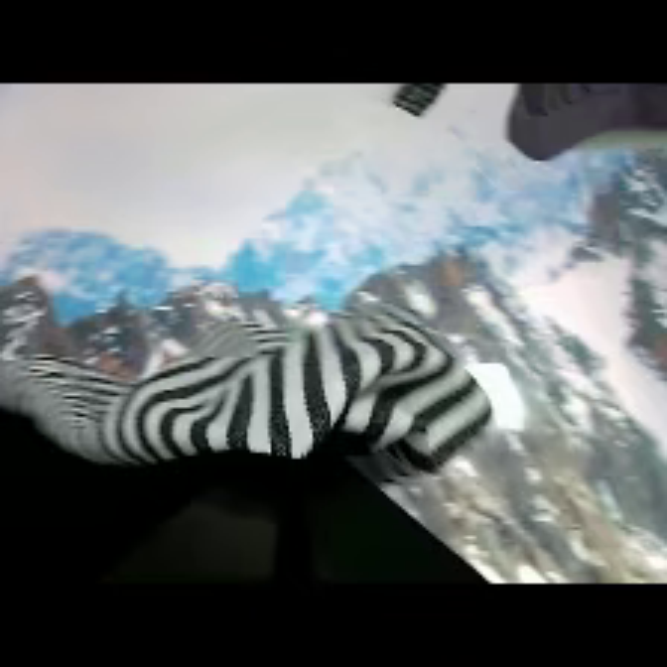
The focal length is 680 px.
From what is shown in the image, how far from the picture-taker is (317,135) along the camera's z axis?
748mm

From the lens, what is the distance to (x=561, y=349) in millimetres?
632

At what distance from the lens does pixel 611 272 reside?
0.664 meters

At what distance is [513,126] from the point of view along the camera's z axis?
0.742 metres

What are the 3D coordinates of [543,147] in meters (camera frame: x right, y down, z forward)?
(0.270, -0.236, 0.730)

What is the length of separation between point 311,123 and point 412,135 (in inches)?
4.39

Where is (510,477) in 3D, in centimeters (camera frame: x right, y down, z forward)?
(18.8, 9.3, 58.2)

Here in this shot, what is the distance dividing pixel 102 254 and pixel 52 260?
5.1cm

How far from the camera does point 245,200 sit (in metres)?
0.714

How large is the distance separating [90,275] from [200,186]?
0.151 meters

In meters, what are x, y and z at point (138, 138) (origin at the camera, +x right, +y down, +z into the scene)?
(-0.167, -0.253, 0.752)

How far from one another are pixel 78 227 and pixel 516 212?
44.9 centimetres

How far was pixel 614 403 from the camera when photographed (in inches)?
23.94

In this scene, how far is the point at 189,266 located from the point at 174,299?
4.0cm

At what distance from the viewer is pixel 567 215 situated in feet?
2.276

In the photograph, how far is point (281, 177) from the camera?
2.382ft

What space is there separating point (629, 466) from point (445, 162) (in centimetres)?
35.7

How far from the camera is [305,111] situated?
30.01 inches
